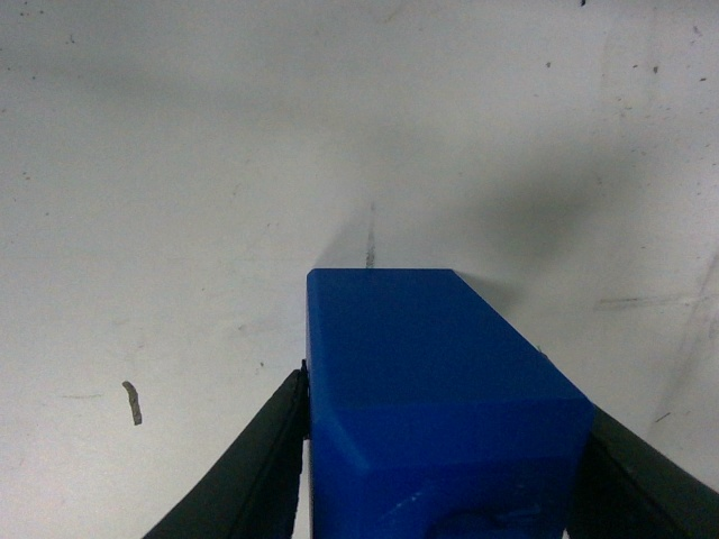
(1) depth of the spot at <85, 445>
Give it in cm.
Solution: I'd say 13.6 centimetres.
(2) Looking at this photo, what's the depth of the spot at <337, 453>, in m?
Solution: I'd say 0.067 metres.
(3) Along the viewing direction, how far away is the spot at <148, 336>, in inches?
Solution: 5.1 inches from the camera.
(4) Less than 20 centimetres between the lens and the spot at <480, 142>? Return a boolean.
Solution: True
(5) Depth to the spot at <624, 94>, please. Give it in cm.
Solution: The depth is 12.8 centimetres.
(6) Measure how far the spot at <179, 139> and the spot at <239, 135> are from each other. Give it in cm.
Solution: That's roughly 1.5 centimetres.
